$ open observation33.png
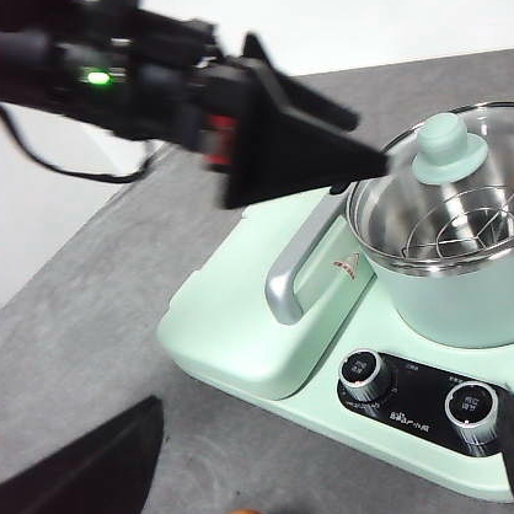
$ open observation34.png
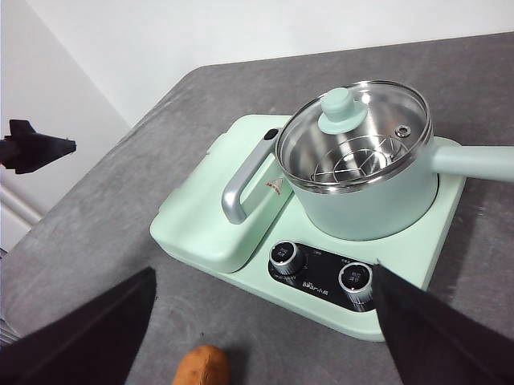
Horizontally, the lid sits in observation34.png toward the right.
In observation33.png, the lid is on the right.
